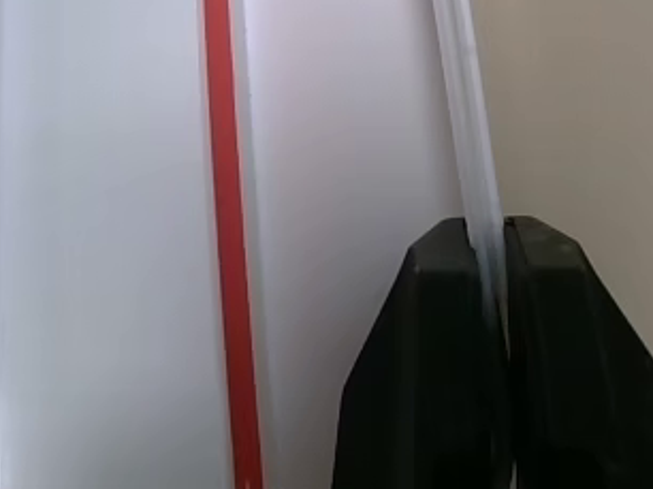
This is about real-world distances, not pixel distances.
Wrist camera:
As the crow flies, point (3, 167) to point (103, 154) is 21 millimeters.
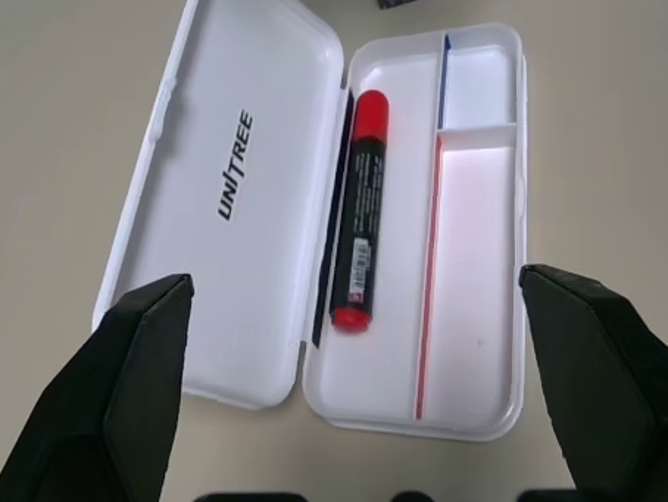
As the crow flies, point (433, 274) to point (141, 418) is 182 millimeters.
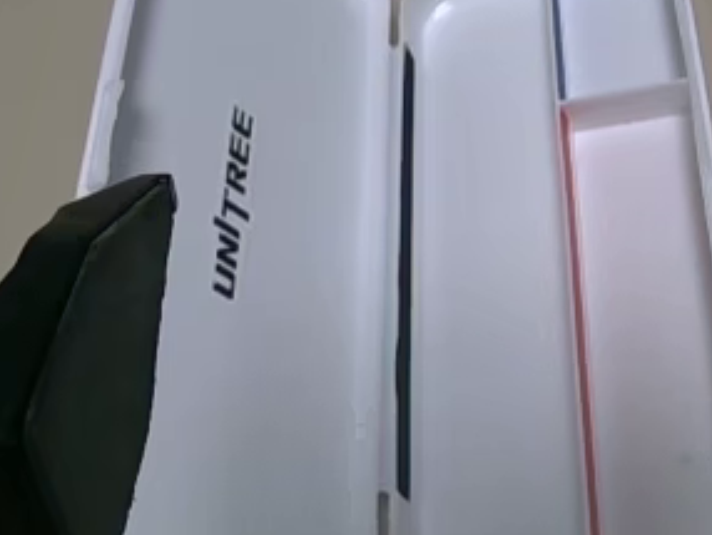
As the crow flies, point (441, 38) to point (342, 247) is 83 millimeters.
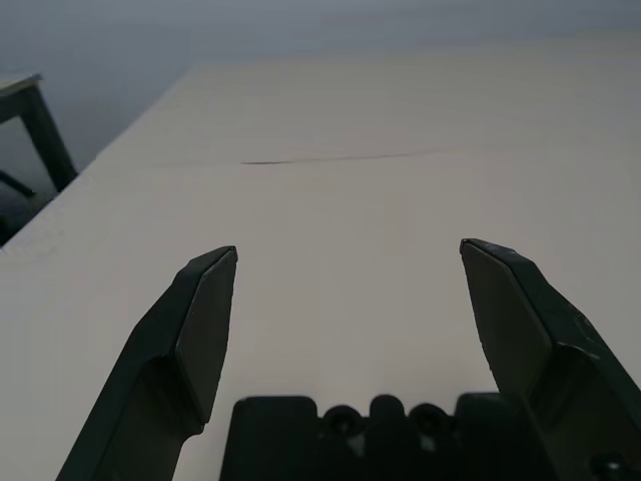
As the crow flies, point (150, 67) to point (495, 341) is 1054 millimeters.
